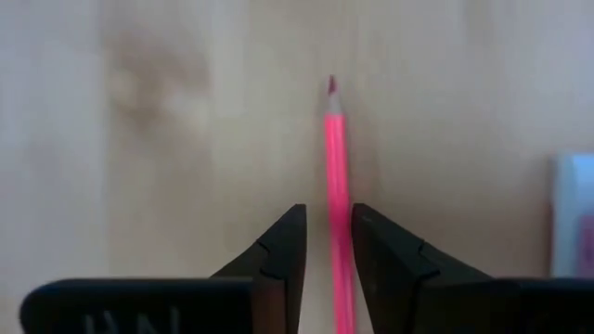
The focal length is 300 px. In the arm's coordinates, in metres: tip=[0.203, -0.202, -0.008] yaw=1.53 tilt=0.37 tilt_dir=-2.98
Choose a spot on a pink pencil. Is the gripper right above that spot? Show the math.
Pink pencil: pixel (335, 167)
Spot straight below the gripper: (327, 222)
Error right in the picture ~ 0.003 m
Error up in the picture ~ 0.020 m
Picture right, in the arm's axes = (cos(yaw), sin(yaw)) = (cos(1.53), sin(1.53)) = (0.041, 0.999)
Picture up, in the arm's axes = (-sin(yaw), cos(yaw)) = (-0.999, 0.041)
Move = error right * picture right + error up * picture up = 0.003 * (0.041, 0.999) + 0.020 * (-0.999, 0.041) = (-0.020, 0.004) m
Goal = tip + move = (0.203, -0.202) + (-0.020, 0.004) = (0.183, -0.198) m
Length of the move = sqrt((-0.020)**2 + 0.004**2) = 0.02040 m
Lined up (within 0.02 m)? 0.02040 >= 0.02, so no
